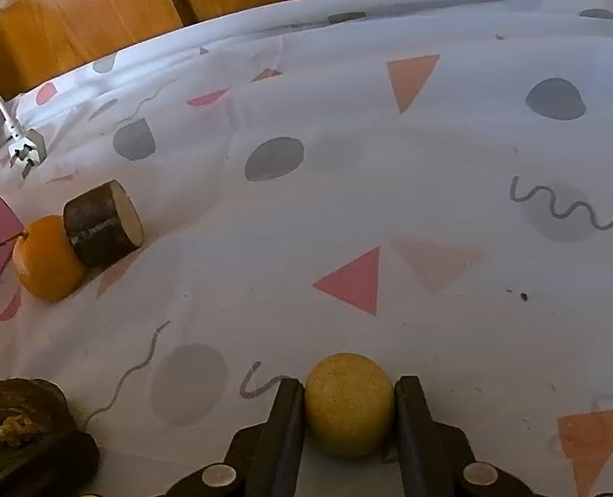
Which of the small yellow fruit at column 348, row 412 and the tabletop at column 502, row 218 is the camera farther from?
tabletop

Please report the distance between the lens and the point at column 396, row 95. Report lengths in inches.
7.9

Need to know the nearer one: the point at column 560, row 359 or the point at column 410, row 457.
point at column 410, row 457

